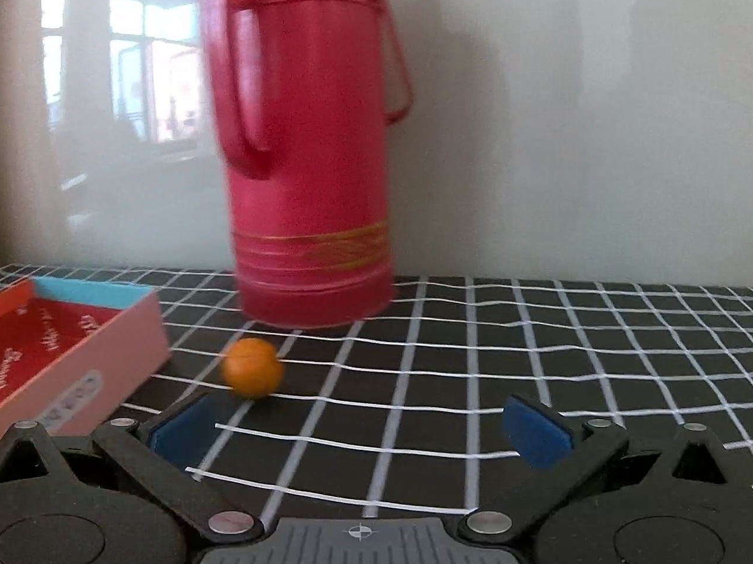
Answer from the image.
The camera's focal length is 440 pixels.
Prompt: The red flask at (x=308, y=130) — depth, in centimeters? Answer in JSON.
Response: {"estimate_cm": 30.5}

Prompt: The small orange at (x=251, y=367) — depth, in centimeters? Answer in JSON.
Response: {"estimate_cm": 25.4}

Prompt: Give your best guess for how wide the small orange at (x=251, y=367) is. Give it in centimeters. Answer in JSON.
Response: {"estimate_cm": 3.7}

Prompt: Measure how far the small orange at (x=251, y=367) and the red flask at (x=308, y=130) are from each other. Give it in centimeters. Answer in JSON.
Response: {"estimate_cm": 17.2}

